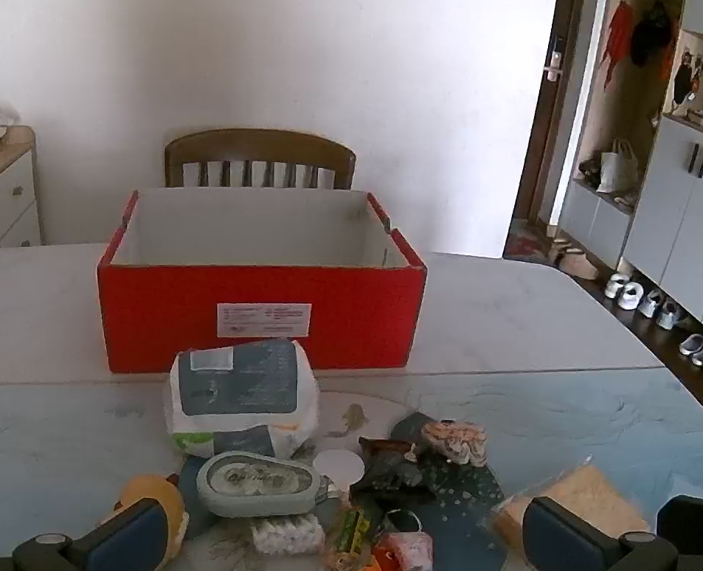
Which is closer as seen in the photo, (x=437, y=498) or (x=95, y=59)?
(x=437, y=498)

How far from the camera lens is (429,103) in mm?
1370

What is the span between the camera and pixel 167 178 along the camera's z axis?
1.262 m

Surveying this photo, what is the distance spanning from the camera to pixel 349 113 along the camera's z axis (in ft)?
4.405

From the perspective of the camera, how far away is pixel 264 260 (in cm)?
67.3

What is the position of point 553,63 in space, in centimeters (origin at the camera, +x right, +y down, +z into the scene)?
(117.5, -135.0, 293.9)

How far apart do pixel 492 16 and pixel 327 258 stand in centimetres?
97.4

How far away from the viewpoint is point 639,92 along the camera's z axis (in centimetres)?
274.3

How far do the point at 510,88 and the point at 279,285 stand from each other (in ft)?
3.842

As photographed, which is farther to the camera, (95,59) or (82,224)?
(82,224)

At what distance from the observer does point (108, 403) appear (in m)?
0.435

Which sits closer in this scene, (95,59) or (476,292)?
(476,292)

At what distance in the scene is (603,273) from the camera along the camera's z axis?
9.109 ft

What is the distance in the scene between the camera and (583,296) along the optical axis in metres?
0.746

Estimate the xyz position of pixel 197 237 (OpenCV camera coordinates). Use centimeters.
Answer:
(-18.2, -6.0, 64.0)

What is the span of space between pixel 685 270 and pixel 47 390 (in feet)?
8.388

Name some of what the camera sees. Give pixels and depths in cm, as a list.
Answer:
- red box (260, 316): 47.1 cm
- chair (260, 156): 131.1 cm

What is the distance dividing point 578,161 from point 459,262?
2.718m
